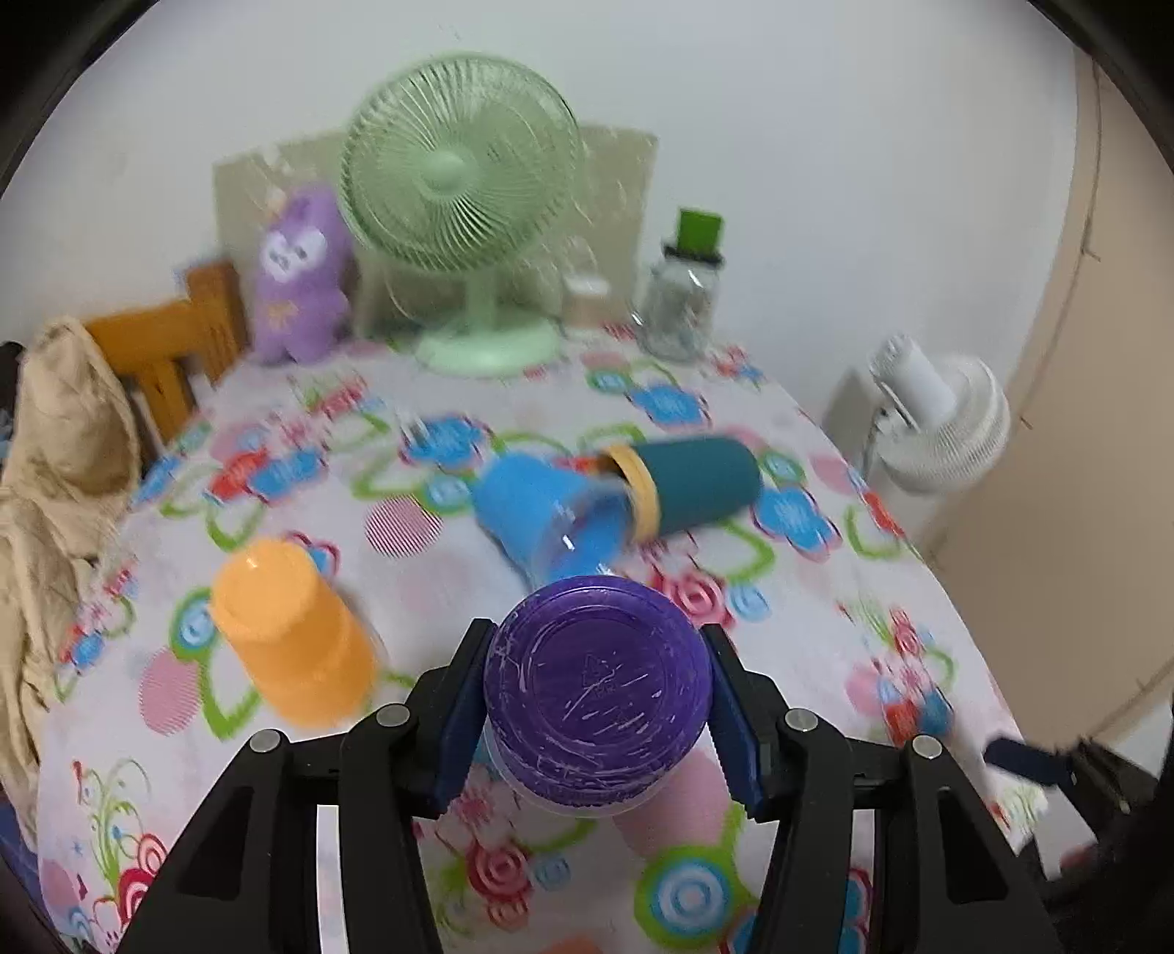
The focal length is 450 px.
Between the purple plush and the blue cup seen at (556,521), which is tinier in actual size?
the blue cup
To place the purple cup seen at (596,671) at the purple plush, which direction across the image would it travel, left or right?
left
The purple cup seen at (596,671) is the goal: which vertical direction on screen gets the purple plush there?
down
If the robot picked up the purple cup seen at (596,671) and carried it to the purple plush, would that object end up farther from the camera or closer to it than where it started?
farther
